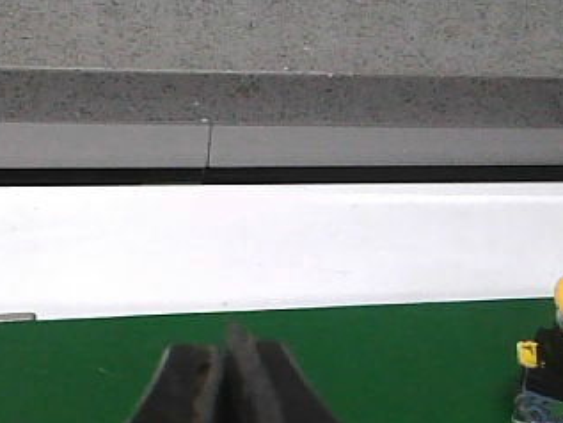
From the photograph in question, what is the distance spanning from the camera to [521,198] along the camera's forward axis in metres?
0.651

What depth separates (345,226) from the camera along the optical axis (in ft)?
1.979

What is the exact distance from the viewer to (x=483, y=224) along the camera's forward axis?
62.2 cm

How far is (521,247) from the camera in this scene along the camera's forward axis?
0.607 metres

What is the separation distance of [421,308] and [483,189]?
0.737 feet

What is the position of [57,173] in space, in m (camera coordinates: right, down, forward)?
(-0.157, -0.027, 0.603)

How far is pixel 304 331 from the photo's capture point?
432 millimetres

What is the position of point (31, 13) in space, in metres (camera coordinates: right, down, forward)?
(-0.171, -0.135, 0.583)

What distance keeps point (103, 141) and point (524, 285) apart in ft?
0.966

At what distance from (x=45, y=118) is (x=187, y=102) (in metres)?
0.093

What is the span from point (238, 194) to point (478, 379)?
0.813 feet

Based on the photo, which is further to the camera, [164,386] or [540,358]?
[540,358]

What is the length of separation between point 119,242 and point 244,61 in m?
0.144

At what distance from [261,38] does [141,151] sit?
11.4 centimetres

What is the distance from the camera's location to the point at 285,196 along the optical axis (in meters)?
0.621

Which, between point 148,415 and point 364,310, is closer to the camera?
point 148,415

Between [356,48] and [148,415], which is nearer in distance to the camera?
[148,415]

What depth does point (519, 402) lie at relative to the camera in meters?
0.399

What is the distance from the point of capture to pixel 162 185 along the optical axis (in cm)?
61.3

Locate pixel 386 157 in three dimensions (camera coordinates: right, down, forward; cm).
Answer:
(7.6, -3.9, 63.7)

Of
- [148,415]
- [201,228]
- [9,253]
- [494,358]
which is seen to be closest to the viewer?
[148,415]

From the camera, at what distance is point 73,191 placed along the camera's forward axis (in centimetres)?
59.6

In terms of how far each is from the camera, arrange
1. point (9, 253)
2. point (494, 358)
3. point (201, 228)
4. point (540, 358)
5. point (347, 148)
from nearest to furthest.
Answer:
point (540, 358) → point (494, 358) → point (9, 253) → point (201, 228) → point (347, 148)
